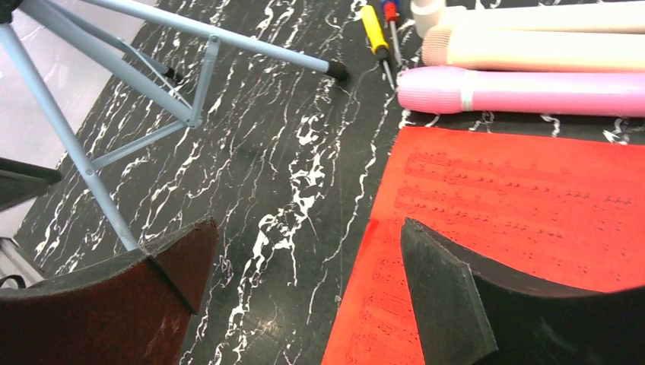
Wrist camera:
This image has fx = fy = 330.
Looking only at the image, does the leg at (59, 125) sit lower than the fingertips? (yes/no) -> no
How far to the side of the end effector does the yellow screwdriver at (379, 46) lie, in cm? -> right by 7.8 centimetres
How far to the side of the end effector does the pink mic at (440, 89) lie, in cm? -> right by 11.7 centimetres
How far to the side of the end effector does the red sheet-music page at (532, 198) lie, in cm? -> right by 18.0 centimetres
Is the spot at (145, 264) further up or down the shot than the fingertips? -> down
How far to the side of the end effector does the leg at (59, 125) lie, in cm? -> left by 24.6 centimetres
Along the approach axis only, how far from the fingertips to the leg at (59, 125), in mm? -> 170 millimetres
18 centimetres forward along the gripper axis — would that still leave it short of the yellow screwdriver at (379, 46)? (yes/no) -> yes
